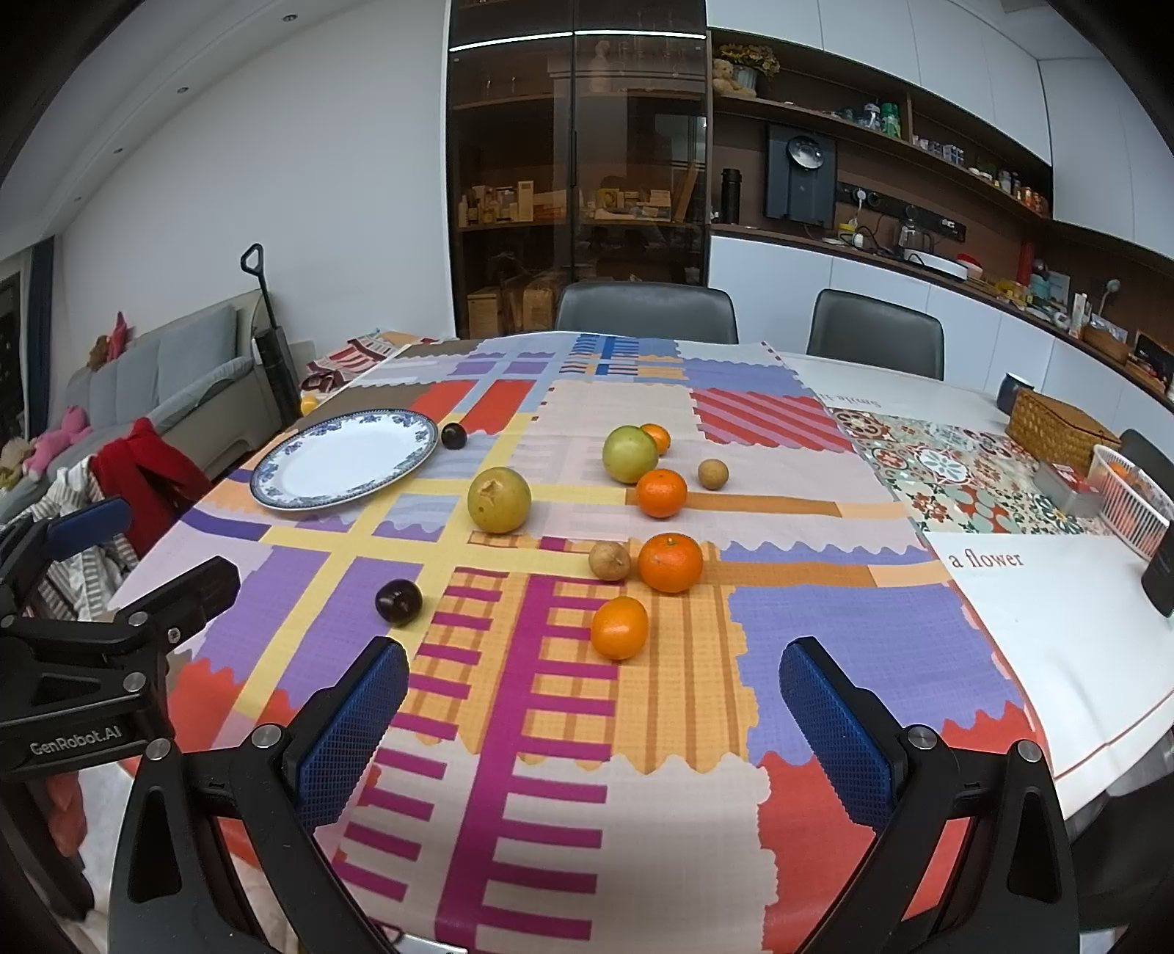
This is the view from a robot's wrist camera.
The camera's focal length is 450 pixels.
Q: the green-yellow fruit at <499, 492>, width
Answer in mm. Digits only.
A: 46
